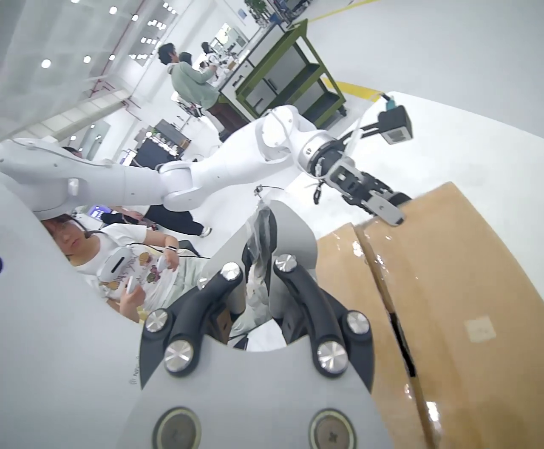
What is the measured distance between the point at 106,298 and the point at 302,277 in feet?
3.757

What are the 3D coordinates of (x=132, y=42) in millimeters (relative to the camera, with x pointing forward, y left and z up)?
(4779, 3377, 4463)

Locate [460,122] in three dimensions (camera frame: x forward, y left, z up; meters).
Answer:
(0.404, -0.435, 0.208)

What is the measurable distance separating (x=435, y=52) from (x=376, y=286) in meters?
2.070

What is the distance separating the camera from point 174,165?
484 millimetres

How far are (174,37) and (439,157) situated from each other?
6.756 meters

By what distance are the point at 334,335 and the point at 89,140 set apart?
7077mm

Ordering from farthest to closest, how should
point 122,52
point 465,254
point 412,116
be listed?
1. point 122,52
2. point 412,116
3. point 465,254

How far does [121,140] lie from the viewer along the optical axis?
5.304 m

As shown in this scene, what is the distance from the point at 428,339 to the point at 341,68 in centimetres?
276.2

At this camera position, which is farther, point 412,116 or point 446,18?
point 446,18

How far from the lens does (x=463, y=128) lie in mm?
394

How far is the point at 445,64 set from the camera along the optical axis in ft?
4.048

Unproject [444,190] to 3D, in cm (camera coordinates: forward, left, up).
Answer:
(22.6, -21.4, 3.1)

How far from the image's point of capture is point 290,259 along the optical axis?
85mm

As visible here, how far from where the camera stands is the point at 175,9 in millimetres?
4597

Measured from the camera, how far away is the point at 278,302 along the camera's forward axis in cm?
8.8

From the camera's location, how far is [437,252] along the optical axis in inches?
8.07

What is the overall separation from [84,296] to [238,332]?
0.719 m

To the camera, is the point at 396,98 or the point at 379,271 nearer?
the point at 379,271

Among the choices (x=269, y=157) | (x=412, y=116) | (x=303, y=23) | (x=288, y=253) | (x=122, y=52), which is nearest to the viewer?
(x=288, y=253)

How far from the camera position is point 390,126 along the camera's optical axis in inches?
10.39
